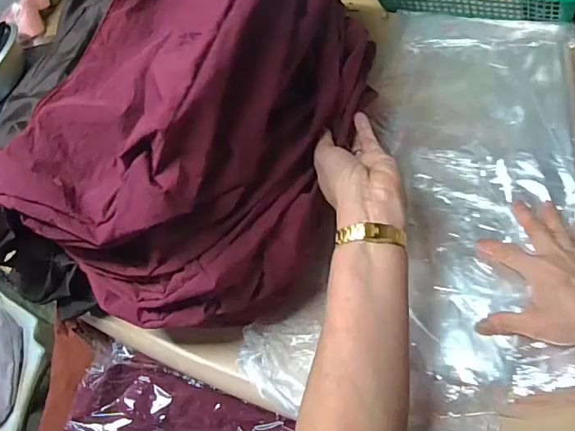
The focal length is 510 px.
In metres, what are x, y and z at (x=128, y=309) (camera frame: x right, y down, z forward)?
(-0.164, 0.094, 0.489)

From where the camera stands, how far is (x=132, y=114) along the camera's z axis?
0.445m

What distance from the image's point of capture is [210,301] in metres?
0.449

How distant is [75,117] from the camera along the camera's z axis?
45.0 centimetres

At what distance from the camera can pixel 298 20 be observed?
43.6 centimetres

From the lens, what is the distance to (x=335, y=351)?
14.02 inches

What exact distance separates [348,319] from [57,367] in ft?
1.879

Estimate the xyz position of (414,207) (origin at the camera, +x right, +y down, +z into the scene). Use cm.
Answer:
(13.3, -0.8, 52.2)

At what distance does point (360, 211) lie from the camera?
1.311 feet

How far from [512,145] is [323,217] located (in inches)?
9.12

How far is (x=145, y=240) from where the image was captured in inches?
17.62

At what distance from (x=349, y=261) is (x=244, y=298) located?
11.7cm

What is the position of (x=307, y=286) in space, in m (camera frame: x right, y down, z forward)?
(0.018, 0.069, 0.496)

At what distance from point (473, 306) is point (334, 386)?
0.184 m

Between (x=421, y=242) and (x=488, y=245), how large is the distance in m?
0.068

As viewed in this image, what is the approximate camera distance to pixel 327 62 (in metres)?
0.478

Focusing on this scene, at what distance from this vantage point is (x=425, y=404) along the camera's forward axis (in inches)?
16.80
